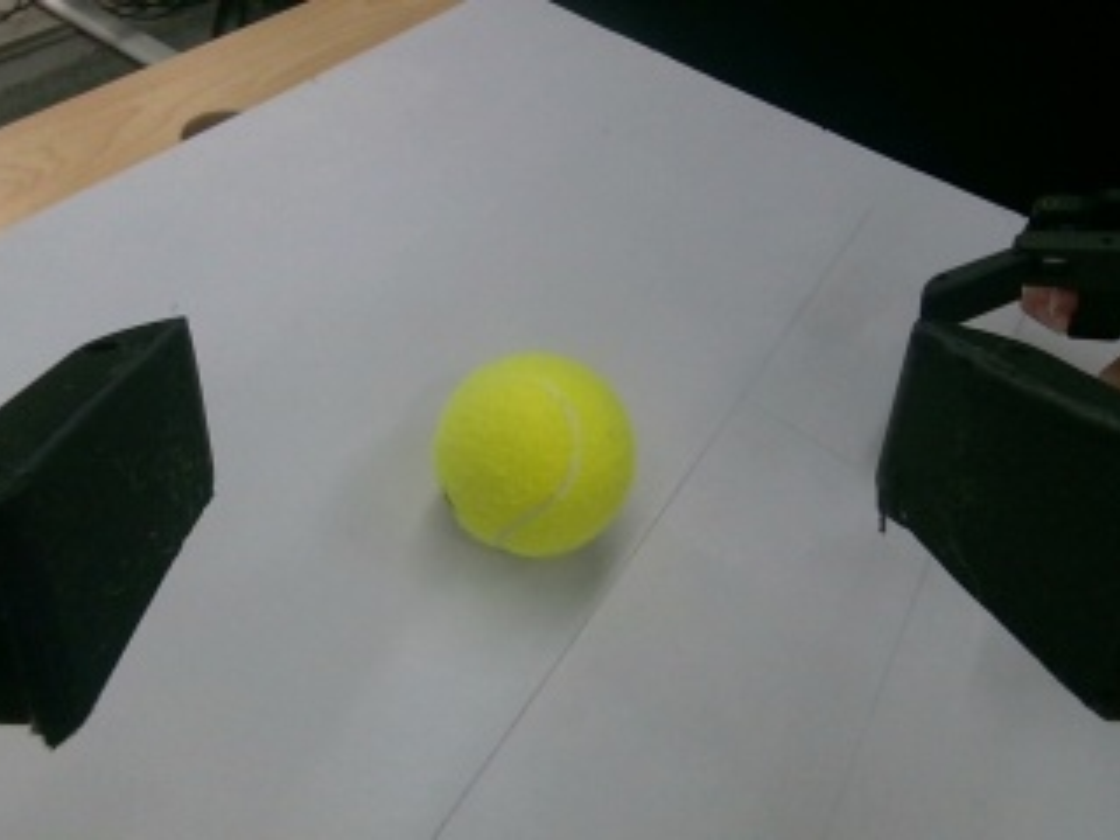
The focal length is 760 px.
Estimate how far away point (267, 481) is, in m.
0.272
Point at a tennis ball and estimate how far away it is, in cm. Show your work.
Location: (537, 453)
Opposite edges: (439, 422), (631, 486)
Size in pixels = sqrt((631 - 439)**2 + (486 - 422)**2) = 202 px
True size ~ 6.4 cm
Depth = focal length * true size / size in pixels = 760 * 6.4 / 202 = 24.1 cm
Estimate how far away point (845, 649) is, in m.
0.263
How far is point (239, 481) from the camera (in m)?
0.270
